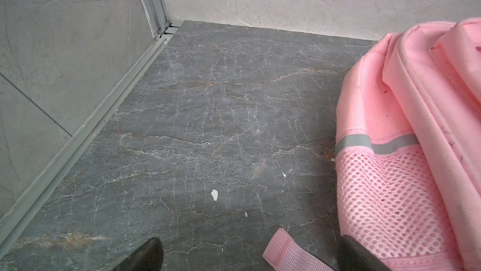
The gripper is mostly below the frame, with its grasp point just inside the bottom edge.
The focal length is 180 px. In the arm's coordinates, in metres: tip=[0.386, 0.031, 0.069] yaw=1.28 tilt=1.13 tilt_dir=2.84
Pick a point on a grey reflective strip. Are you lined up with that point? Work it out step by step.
Grey reflective strip: pixel (382, 148)
Going straight down, the gripper lands at: (247, 266)
Error right in the image: about 0.101 m
Error up in the image: about 0.063 m
Image right, in the arm's axes = (cos(yaw), sin(yaw)) = (cos(1.28), sin(1.28)) = (0.287, 0.958)
Image up, in the arm's axes = (-sin(yaw), cos(yaw)) = (-0.958, 0.287)
Move = error right * image right + error up * image up = 0.101 * (0.287, 0.958) + 0.063 * (-0.958, 0.287) = (-0.031, 0.115) m
New position = tip + move = (0.386, 0.031) + (-0.031, 0.115) = (0.355, 0.146) m
Distance to move = sqrt((-0.031)^2 + 0.115^2) = 0.119 m
Lined up (within 0.02 m)? 0.119 >= 0.02, so no
